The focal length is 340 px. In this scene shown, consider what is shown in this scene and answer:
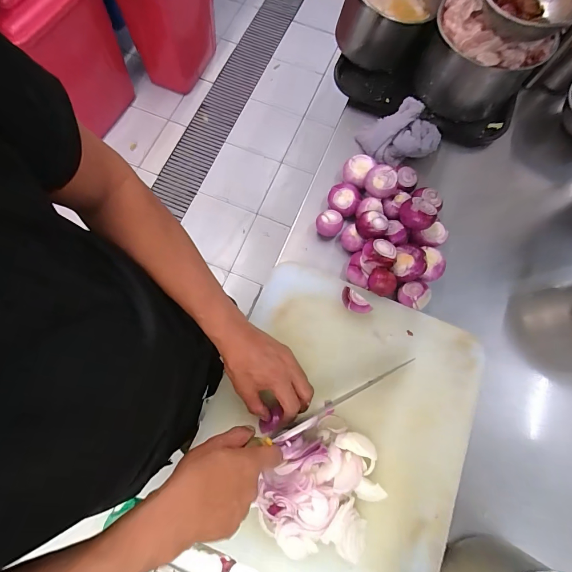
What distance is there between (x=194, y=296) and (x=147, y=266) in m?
0.063

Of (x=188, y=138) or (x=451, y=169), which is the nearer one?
(x=451, y=169)

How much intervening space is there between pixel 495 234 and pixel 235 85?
1711 millimetres

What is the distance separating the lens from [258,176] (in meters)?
1.631

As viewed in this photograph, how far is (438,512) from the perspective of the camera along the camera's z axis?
0.452 meters

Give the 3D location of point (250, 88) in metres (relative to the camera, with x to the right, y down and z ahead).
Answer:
(-0.202, -1.102, 1.830)

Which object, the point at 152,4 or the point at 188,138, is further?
the point at 188,138

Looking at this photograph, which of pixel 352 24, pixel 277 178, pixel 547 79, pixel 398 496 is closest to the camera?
pixel 398 496

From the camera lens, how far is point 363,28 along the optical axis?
0.615 m

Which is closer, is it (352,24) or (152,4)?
(352,24)

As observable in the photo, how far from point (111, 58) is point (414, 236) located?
4.975 ft

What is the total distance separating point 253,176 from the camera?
163.8cm

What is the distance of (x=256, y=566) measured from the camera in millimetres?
432

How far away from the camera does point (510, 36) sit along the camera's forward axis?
0.521m

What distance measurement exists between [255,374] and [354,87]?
59.5cm

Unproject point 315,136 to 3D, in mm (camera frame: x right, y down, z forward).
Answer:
(138, -720, 1598)

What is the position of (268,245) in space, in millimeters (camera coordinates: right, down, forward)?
(-81, -182, 1486)

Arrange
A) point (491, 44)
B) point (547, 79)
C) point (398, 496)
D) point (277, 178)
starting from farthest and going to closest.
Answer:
point (277, 178)
point (547, 79)
point (491, 44)
point (398, 496)

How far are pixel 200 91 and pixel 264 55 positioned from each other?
0.453 metres

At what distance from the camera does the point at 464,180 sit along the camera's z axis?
24.85 inches

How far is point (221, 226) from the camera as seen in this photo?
5.099ft

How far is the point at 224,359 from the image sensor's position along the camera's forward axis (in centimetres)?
42.1

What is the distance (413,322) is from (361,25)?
1.801ft
